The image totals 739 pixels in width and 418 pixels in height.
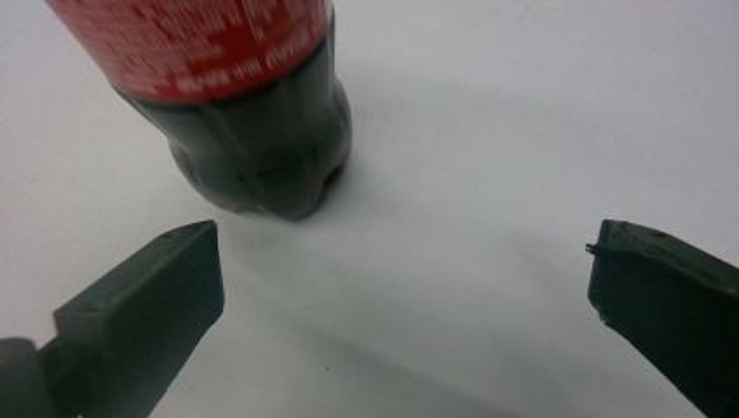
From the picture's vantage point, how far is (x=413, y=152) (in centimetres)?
16.2

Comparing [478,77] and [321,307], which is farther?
[478,77]

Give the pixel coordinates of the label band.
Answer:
(187, 40)

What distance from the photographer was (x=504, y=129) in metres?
0.165

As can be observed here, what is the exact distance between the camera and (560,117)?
168 mm

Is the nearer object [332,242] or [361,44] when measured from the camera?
[332,242]

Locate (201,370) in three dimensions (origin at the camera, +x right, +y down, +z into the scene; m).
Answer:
(-0.053, 0.051, 0.120)

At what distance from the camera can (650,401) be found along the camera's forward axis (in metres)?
0.107

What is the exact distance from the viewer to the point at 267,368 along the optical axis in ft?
0.389

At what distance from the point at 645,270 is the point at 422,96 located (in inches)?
5.02

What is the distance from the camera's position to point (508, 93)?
178 millimetres

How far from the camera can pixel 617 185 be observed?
0.147 meters

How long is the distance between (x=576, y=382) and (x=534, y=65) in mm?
146

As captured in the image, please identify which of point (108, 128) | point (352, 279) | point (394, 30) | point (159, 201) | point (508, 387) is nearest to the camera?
point (508, 387)

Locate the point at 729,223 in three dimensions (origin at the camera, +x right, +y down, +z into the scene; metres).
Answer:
(0.129, 0.005, 0.135)

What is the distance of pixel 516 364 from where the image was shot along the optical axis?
0.375ft

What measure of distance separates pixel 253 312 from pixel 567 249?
111 mm

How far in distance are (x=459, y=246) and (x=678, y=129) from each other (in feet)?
0.369
